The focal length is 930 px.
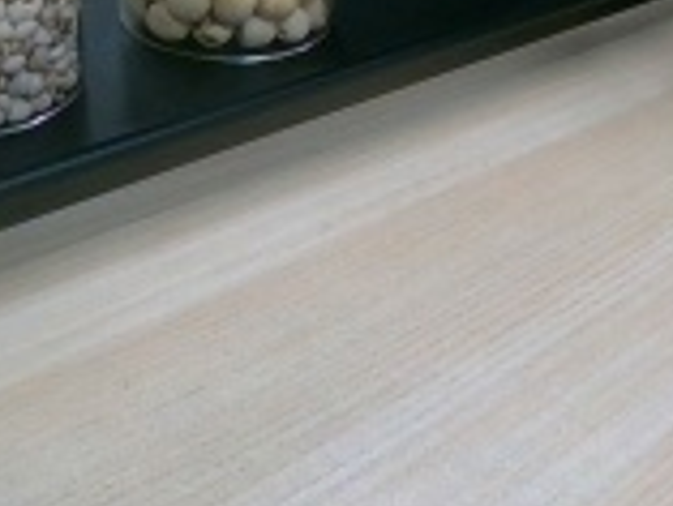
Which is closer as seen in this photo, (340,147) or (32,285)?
(32,285)

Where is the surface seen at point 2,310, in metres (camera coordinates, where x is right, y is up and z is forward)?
(-0.071, -0.012, 0.192)

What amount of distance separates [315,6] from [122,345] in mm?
133

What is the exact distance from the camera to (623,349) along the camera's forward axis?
8.14 inches

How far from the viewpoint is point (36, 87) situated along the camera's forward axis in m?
0.22

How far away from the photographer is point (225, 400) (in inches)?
7.11

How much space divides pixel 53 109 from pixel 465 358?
0.394 feet

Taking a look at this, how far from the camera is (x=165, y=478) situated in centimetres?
16.4

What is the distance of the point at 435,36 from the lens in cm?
28.3

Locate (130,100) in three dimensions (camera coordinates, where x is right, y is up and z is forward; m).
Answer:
(-0.056, 0.041, 0.246)

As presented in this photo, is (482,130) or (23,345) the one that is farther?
(482,130)

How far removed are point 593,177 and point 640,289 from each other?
4.7 cm

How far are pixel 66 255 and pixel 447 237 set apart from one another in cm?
9.1

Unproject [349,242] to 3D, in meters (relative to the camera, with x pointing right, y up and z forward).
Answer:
(0.003, 0.003, 0.225)

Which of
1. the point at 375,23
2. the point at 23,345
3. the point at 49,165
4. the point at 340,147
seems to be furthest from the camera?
the point at 375,23

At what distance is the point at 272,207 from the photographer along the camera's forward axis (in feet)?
0.76

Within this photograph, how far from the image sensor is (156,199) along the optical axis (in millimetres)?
229

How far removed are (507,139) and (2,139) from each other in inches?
5.52

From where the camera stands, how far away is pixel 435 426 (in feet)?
0.60

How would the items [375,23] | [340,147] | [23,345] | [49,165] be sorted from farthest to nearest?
1. [375,23]
2. [340,147]
3. [49,165]
4. [23,345]

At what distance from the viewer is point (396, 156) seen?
257mm

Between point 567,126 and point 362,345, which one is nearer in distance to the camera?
point 362,345

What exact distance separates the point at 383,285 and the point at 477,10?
143 millimetres
